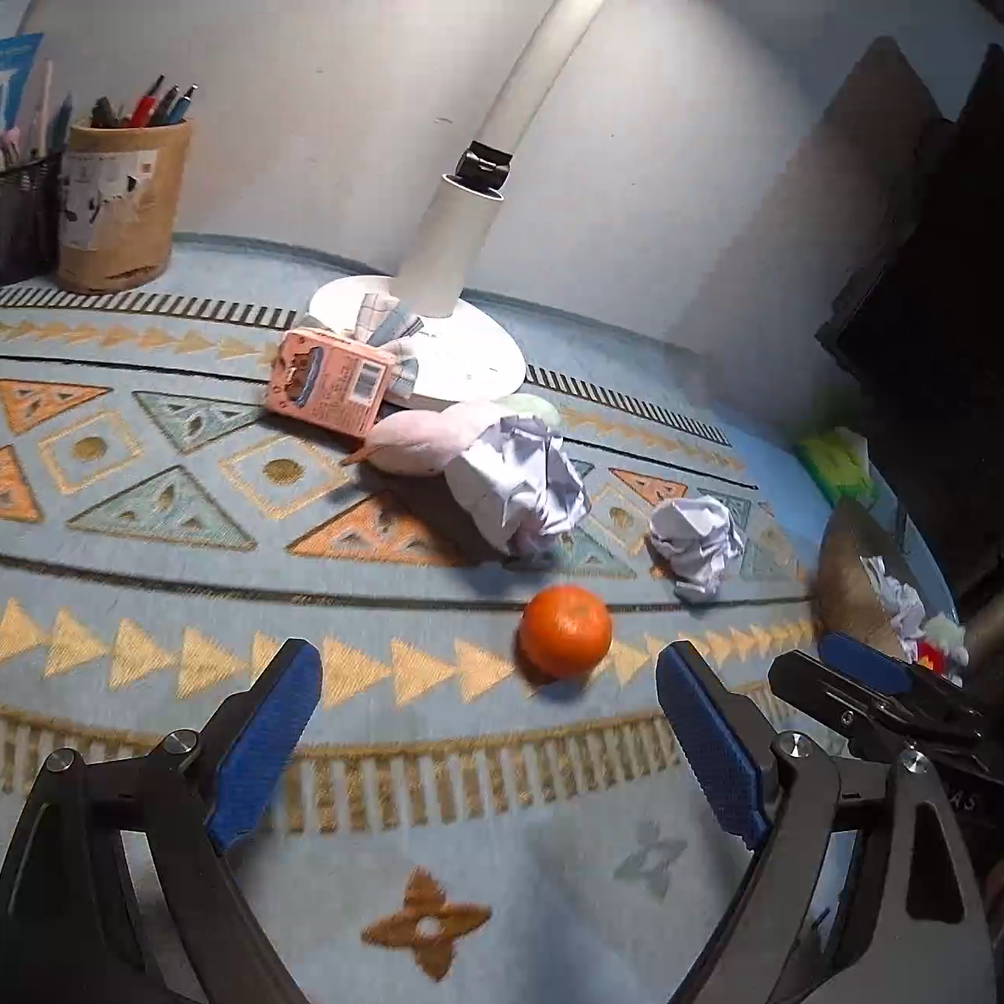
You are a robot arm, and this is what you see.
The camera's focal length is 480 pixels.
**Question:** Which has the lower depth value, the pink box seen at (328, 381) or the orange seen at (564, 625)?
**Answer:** orange

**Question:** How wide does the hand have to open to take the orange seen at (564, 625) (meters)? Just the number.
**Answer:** 0.037

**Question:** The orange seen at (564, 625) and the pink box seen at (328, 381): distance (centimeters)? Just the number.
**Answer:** 15.3

